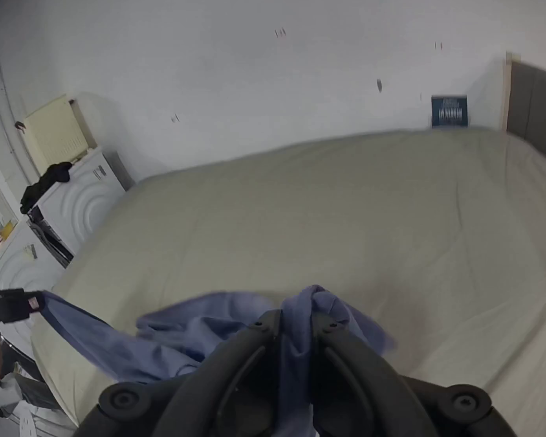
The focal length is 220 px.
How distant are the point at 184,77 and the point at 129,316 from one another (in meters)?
0.980

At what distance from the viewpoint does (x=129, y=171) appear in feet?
4.430

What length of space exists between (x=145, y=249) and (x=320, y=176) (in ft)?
1.948

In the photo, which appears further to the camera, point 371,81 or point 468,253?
point 371,81

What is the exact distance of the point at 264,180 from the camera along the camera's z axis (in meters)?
0.719

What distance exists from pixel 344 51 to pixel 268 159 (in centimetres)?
52.2

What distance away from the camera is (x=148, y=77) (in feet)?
2.897

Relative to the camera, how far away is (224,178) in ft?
2.772

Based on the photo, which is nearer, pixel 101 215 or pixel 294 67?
pixel 294 67

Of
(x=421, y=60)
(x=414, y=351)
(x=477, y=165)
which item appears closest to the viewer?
(x=414, y=351)

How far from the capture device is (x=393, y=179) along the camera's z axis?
1.703 ft

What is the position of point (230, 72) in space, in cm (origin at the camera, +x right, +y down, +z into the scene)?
(-19.7, -61.6, 81.4)

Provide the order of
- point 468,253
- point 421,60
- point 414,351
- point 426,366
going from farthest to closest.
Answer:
point 421,60 > point 468,253 > point 414,351 > point 426,366

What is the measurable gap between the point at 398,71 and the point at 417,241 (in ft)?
2.326

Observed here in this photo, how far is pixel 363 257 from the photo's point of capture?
38.1 centimetres

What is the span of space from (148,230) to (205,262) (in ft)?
1.217

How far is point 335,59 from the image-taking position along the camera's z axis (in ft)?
2.258

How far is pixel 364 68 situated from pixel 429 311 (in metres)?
0.841

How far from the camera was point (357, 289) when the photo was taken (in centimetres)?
33.9

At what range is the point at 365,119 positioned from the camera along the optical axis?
0.814 metres

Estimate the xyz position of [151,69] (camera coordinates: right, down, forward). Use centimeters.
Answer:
(-62.7, -72.7, 85.0)

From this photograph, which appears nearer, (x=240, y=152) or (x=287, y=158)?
(x=287, y=158)

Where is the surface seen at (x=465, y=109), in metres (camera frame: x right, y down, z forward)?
(0.799, -0.472, 0.626)
